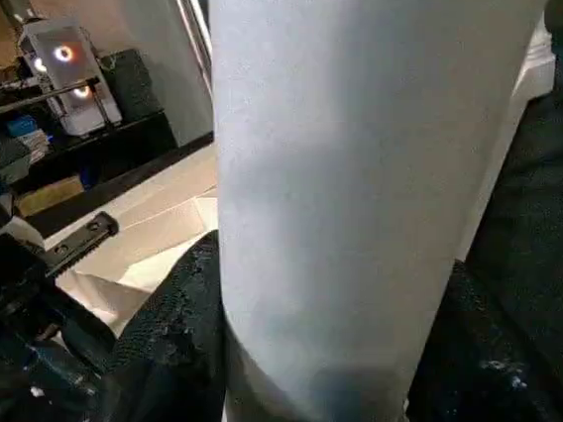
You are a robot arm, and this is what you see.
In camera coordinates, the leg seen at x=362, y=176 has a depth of 0.05 meters.
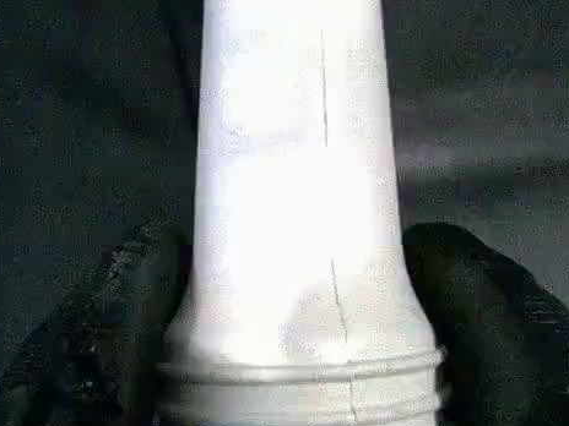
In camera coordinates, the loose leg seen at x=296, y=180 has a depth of 0.08 meters.
